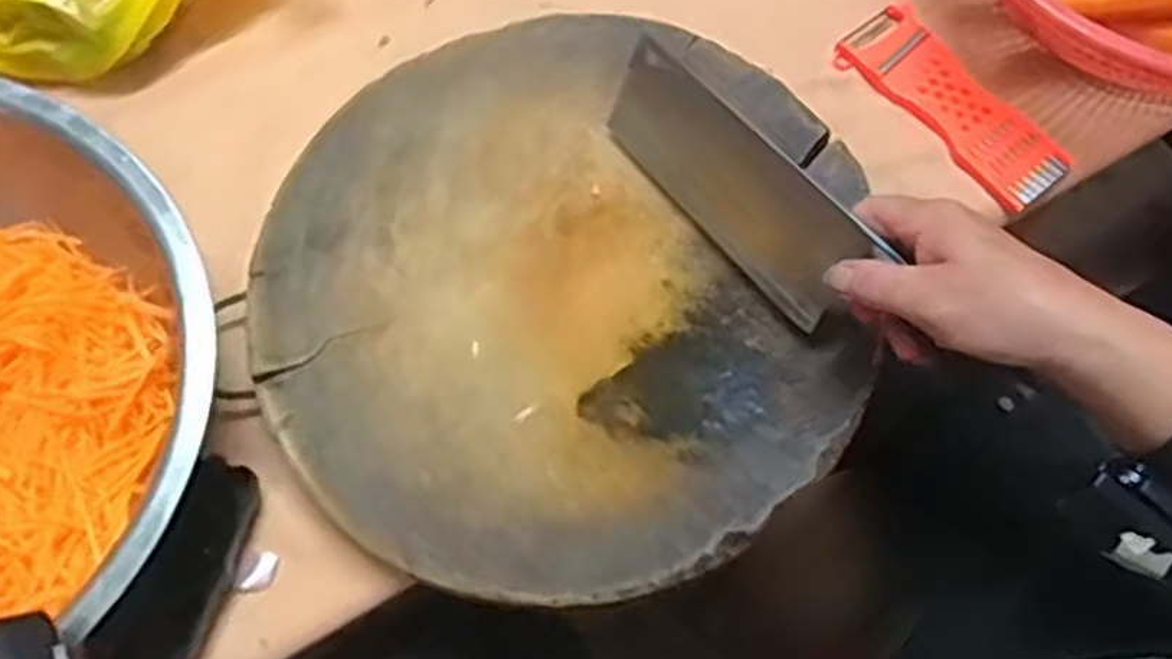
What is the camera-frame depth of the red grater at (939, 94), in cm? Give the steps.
Opposite edges: (861, 24), (1041, 195)
Actual size parallel to the image plane ≈ 17.0 cm
Size in the image = √((1041 − 861)² + (195 − 24)²) = 248 px
Focal length ≈ 990 px
Depth = focal length × actual size ÷ size in the image = 990 × 17.0 ÷ 248 = 67.9 cm
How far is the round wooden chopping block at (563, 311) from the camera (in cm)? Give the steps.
Opposite edges: (244, 344), (878, 340)
Actual size parallel to the image plane ≈ 37.8 cm
Size in the image = √((878 − 244)² + (344 − 340)²) = 634 px
Depth = focal length × actual size ÷ size in the image = 990 × 37.8 ÷ 634 = 59.0 cm
